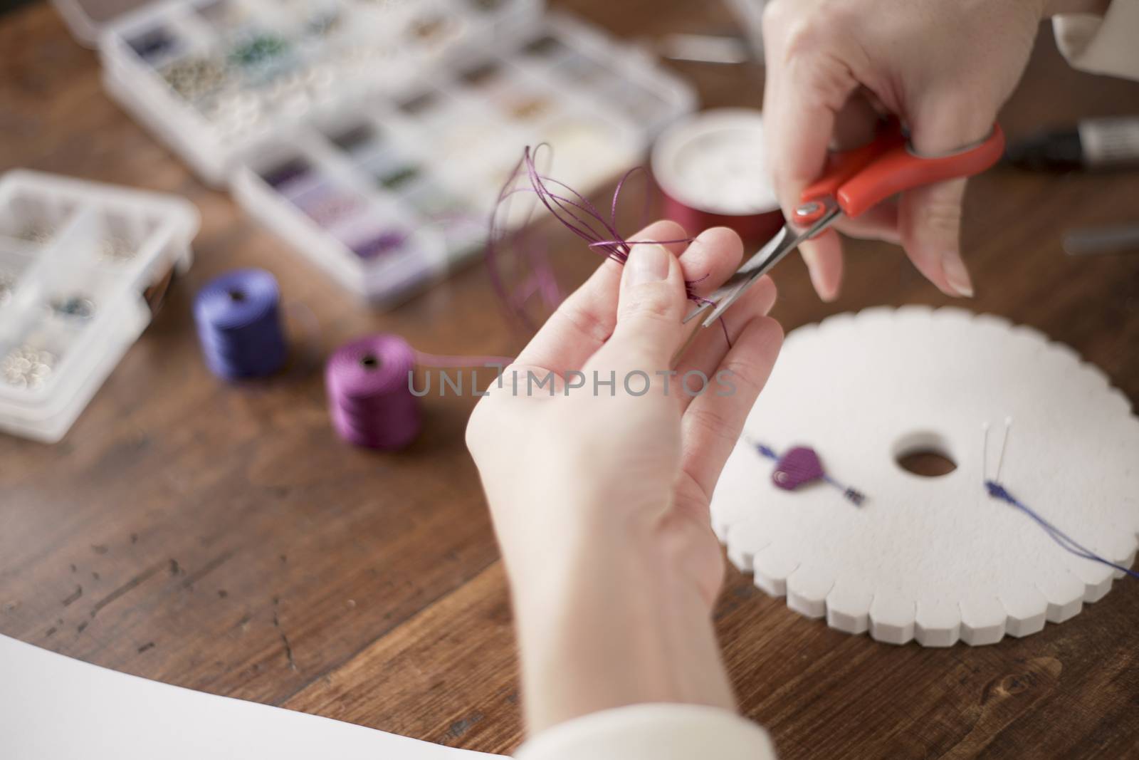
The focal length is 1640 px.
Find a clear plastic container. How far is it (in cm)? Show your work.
Pixel: (455, 155)
Opposite edges: (270, 227), (660, 70)
Apparent span = √((660 - 270)² + (227 - 70)²) = 420 px
Physical span ≈ 16.5 cm
Depth = focal length × physical span / apparent span = 1640 × 16.5 / 420 = 64.4 cm
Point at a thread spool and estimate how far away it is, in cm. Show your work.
Pixel: (717, 173)
Opposite edges: (680, 121), (764, 239)
Apparent span = √((764 - 680)² + (239 - 121)²) = 145 px
Physical span ≈ 5.5 cm
Depth = focal length × physical span / apparent span = 1640 × 5.5 / 145 = 62.2 cm
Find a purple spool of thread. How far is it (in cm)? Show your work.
Pixel: (374, 392)
Opposite edges: (364, 337), (383, 448)
Apparent span = √((383 - 364)² + (448 - 337)²) = 113 px
Physical span ≈ 3.7 cm
Depth = focal length × physical span / apparent span = 1640 × 3.7 / 113 = 53.7 cm
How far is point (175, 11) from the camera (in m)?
0.69
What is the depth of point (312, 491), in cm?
53.9
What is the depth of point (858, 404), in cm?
53.5
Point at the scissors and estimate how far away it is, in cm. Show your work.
Pixel: (853, 199)
Opposite edges: (685, 317), (999, 125)
Apparent span = √((999 - 685)² + (317 - 125)²) = 368 px
Physical span ≈ 11.9 cm
Depth = focal length × physical span / apparent span = 1640 × 11.9 / 368 = 53.0 cm
